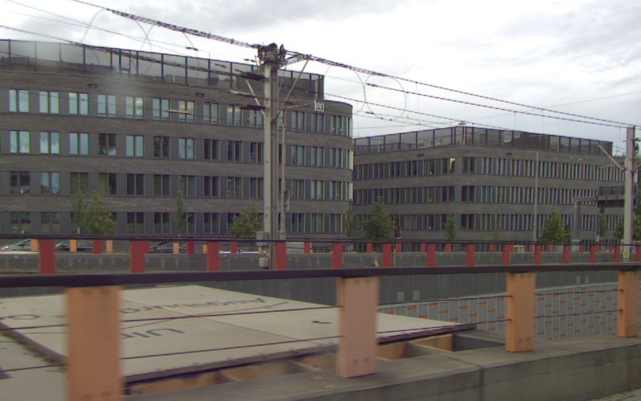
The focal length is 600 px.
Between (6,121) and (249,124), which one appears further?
(249,124)

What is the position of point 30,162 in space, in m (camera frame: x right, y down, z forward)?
(-26.96, -3.58, 52.91)

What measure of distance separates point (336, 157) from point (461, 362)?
223 feet

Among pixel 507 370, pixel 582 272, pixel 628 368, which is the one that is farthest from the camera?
pixel 582 272

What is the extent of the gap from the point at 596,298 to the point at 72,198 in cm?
3596

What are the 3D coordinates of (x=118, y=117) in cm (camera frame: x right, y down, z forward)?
(-1962, -781, 5677)

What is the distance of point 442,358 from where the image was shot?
4.82 meters

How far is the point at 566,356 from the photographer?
5.84 meters

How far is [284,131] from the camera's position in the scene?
221 feet

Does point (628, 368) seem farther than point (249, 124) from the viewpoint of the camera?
No

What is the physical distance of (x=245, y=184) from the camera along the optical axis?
64.2m

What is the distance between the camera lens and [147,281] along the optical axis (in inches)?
443

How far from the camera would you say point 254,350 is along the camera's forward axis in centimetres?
531

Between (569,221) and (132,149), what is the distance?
177 feet

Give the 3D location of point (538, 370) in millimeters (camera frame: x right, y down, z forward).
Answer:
(1889, 1443, 5558)

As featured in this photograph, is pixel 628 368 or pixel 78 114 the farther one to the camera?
pixel 78 114

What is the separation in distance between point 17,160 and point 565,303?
4711 cm

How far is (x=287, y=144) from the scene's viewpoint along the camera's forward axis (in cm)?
6748

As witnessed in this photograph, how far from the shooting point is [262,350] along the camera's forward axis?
5357mm

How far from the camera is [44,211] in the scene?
53.5 meters

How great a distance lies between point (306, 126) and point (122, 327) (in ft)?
219

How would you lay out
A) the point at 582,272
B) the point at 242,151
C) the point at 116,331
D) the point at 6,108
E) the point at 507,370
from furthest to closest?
the point at 242,151, the point at 6,108, the point at 582,272, the point at 507,370, the point at 116,331

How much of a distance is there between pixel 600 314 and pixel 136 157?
43727 millimetres
